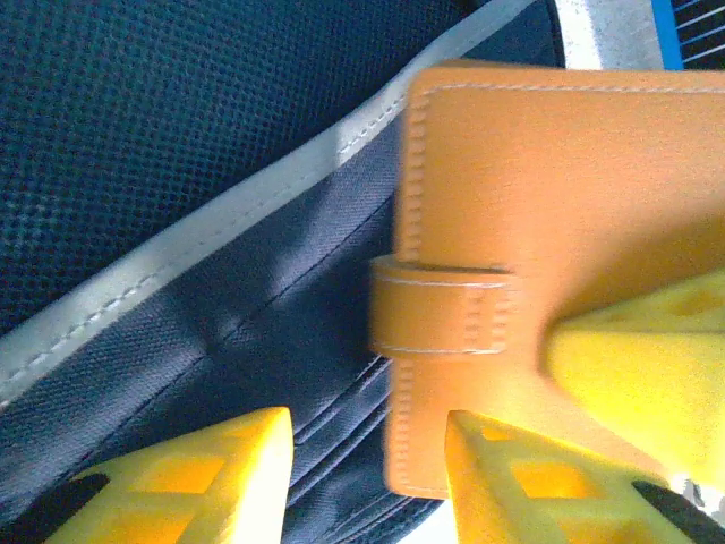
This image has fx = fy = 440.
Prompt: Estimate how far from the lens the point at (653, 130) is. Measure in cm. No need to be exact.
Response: About 9 cm from the camera.

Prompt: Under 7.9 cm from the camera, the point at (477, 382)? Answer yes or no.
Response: no

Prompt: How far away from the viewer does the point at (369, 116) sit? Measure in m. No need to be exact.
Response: Its depth is about 0.11 m.

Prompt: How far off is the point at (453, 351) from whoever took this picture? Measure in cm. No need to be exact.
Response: Roughly 10 cm from the viewpoint.

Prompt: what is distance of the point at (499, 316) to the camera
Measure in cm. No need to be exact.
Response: The point at (499, 316) sits about 10 cm away.

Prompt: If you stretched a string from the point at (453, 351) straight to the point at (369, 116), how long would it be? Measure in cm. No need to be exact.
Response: 6 cm or so.

